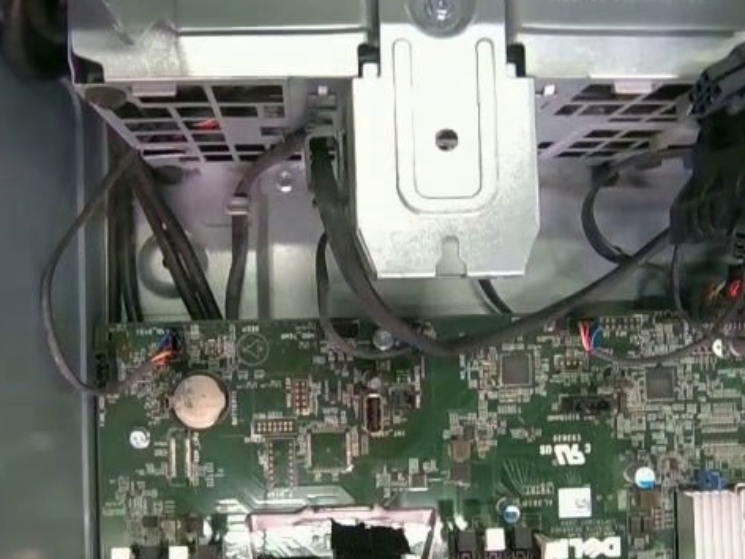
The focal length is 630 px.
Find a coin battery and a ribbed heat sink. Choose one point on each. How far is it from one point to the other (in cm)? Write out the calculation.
Coin battery: pixel (199, 398), depth ≈ 23.7 cm
Ribbed heat sink: pixel (741, 540), depth ≈ 24.2 cm
Gap across the image ≈ 21.8 cm
Depth gap = 24.2 − 23.7 = 0.5 cm
Total distance = √(gap across the image² + depth gap²) = √(21.8² + 0.5²) = 21.8 cm
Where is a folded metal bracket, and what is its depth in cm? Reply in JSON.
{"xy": [444, 116], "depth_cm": 16.5}
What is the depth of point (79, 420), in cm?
23.2
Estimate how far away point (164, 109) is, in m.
0.189
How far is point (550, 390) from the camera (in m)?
0.249
